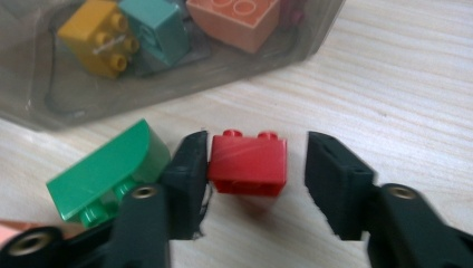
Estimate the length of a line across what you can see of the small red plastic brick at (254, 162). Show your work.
Physical size ≈ 2.7 cm
Endpoints: (211, 160), (286, 165)
Apparent size = sqrt((286 - 211)^2 + (165 - 160)^2) = 75 px
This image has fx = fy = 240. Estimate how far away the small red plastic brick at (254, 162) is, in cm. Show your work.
Distance = focal length * physical size / apparent size = 240 * 2.7 / 75 = 8.6 cm
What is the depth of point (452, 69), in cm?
15.0
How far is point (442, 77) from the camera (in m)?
0.148
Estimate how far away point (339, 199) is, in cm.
7.1
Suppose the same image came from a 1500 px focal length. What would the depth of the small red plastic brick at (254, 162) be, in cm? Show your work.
Distance = focal length * physical size / apparent size = 1500 * 2.7 / 75 = 54.0 cm
